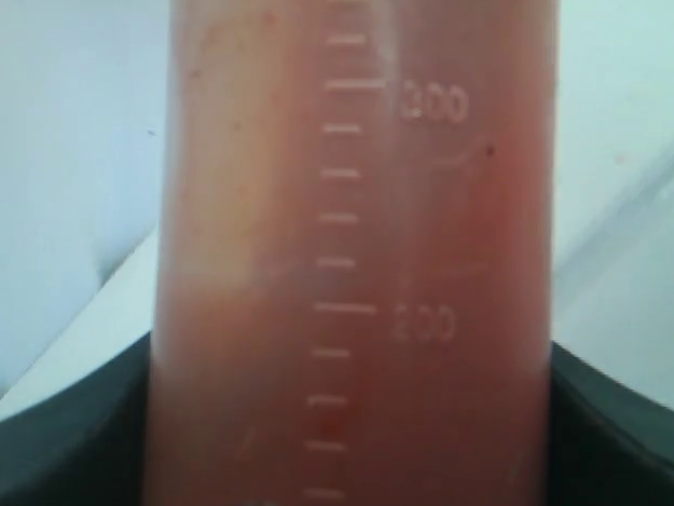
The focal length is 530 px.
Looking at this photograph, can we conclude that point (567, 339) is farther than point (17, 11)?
No

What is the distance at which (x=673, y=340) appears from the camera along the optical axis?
259 millimetres

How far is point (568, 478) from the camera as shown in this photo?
0.088m

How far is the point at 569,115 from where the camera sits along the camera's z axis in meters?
0.342

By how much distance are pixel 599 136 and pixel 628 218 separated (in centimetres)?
6.1

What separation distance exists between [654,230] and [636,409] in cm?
23.9

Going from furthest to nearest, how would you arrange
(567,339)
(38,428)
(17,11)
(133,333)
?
(133,333)
(17,11)
(567,339)
(38,428)

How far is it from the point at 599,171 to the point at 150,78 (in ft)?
1.244

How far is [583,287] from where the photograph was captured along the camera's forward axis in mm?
292

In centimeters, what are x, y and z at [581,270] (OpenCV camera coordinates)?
(13.5, 0.9, 29.6)

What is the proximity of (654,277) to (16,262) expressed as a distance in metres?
0.509

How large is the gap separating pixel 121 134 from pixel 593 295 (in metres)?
0.415

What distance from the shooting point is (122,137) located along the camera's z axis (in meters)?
0.492

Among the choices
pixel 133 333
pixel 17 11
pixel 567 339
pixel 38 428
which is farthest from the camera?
pixel 133 333

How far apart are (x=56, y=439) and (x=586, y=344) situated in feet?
0.874

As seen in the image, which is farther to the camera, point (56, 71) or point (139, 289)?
point (139, 289)

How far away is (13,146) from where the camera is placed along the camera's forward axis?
44.2cm

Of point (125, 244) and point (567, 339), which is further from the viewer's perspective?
point (125, 244)

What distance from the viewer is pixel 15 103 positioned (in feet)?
1.395

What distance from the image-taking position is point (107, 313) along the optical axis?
1.844 ft

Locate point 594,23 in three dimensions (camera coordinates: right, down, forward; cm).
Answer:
(17.5, -15.6, 35.8)

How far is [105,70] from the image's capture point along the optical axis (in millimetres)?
453

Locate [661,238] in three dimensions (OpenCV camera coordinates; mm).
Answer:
(169, -8, 279)
